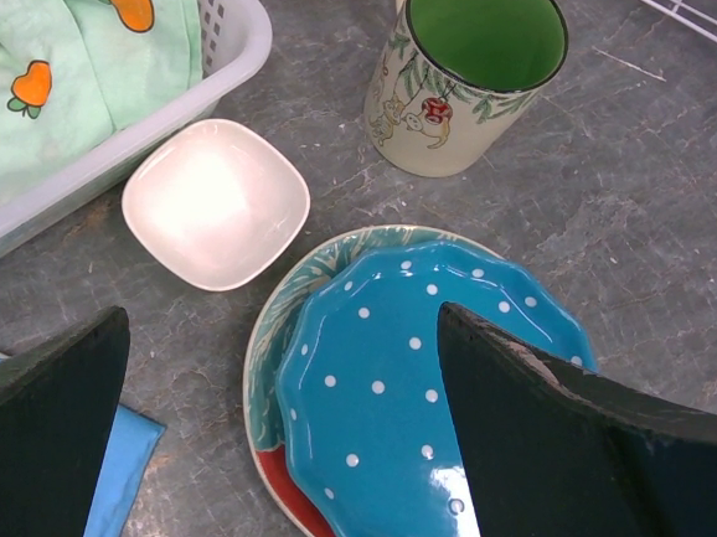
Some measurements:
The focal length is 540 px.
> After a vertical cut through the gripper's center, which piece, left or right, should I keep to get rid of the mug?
left
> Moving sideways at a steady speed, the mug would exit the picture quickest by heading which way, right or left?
right
